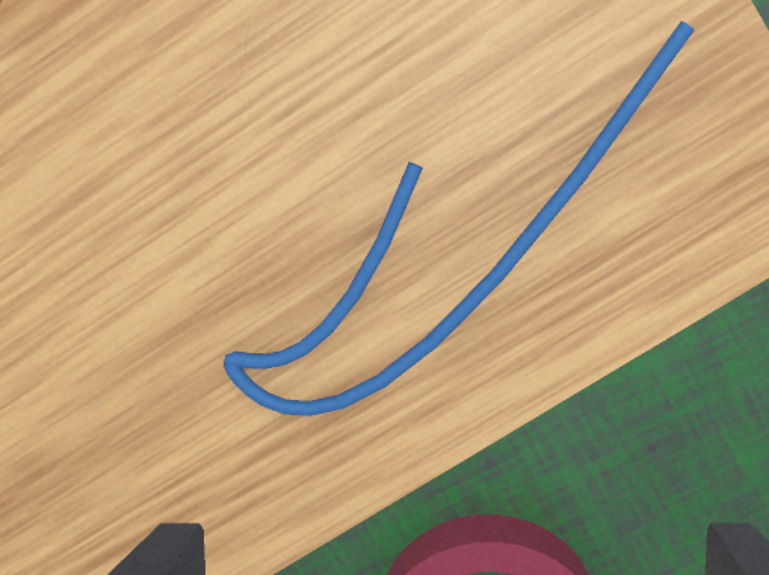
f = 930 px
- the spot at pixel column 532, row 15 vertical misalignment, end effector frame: Up by 0.084 m
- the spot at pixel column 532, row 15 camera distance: 0.386 m
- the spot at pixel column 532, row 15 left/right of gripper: Right
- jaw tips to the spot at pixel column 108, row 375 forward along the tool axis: 0.283 m
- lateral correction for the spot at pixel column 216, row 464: Left by 0.109 m
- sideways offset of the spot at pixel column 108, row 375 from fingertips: Left by 0.155 m
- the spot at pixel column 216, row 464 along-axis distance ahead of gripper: 0.284 m
